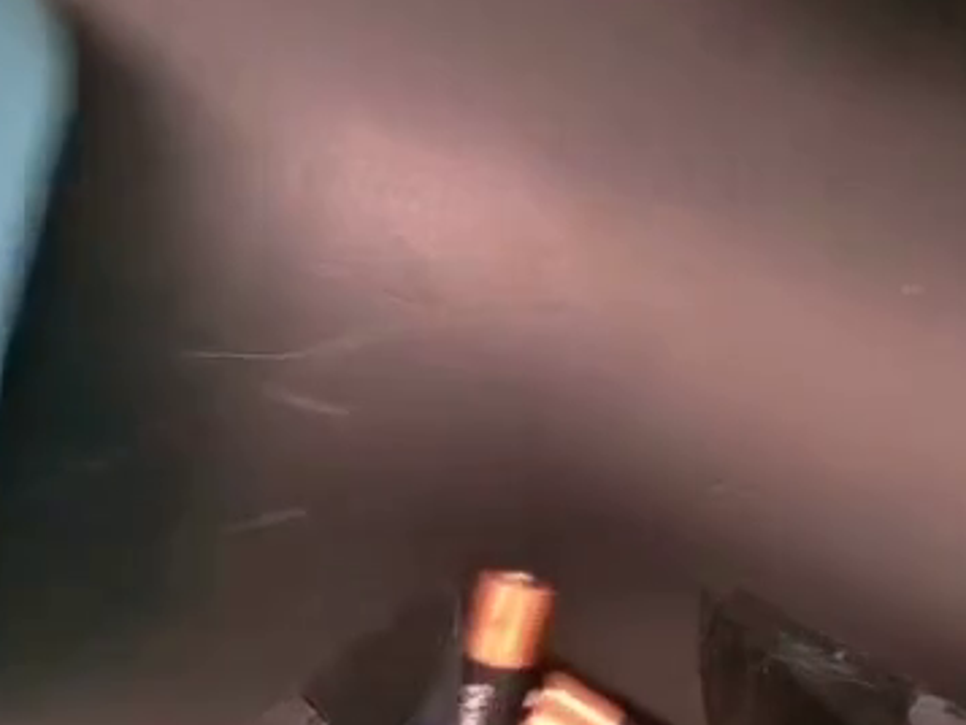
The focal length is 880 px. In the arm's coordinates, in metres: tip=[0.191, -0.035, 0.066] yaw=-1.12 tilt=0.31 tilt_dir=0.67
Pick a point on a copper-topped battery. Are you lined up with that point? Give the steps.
Copper-topped battery: at (512, 599)
Where the gripper would land: (563, 544)
Offset right in the picture ≈ -0.009 m
Offset up in the picture ≈ -0.010 m
Picture right, in the arm's axes = (cos(yaw), sin(yaw)) = (cos(-1.12), sin(-1.12)) = (0.436, -0.900)
Picture up, in the arm's axes = (-sin(yaw), cos(yaw)) = (0.900, 0.436)
Move = offset right × picture right + offset up × picture up = -0.009 × (0.436, -0.900) + (-0.010) × (0.900, 0.436) = (-0.013, 0.004) m
Goal = tip + move = (0.191, -0.035) + (-0.013, 0.004) = (0.178, -0.031) m
Distance to move = √((-0.013)² + 0.004²) = 0.014 m
Lined up (within 0.02 m)? 0.014 < 0.02, so yes
